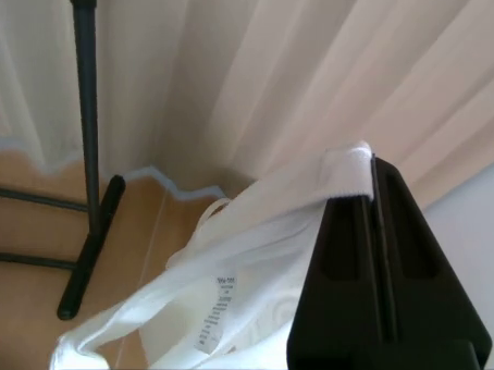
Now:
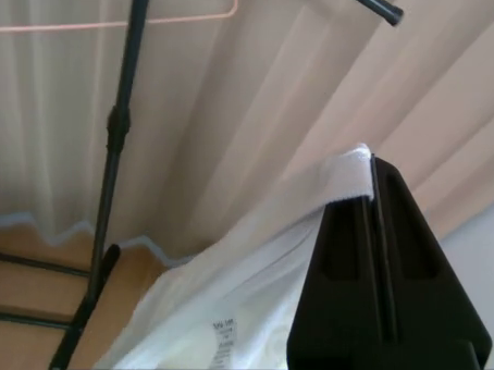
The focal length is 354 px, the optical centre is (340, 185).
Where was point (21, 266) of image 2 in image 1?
[11, 200]
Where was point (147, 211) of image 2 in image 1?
[151, 134]
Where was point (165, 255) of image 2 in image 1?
[177, 187]
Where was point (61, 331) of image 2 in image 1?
[67, 271]
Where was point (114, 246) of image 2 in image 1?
[118, 177]
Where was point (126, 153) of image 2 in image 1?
[115, 48]
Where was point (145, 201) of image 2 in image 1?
[147, 120]
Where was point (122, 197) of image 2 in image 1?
[118, 113]
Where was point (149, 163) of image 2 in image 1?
[146, 65]
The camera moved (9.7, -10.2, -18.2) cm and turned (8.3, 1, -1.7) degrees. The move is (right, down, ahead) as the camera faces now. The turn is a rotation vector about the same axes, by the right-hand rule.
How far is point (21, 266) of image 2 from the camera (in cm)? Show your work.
Same point in image 1: (11, 200)
Lens distortion: too large to triangulate
Estimated depth ≈ 105.3 cm
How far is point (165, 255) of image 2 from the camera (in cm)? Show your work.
Same point in image 1: (177, 187)
Lens distortion: small
Without the rotation = (177, 187) rotated by (-8.3, -1, 1.7) degrees = (167, 234)
Shift in y = 234 − 255 = -21 px
Pixels from centre = 234 − 185 = 49 px
Depth = (focal length × move down − pixels from centre × move ahead) / shift = (354 × (-10.2) − 49 × (-18.2)) / (-21) = (-3610.8 − (-891.8)) / (-21) = -2719 / (-21) = 129.5 cm
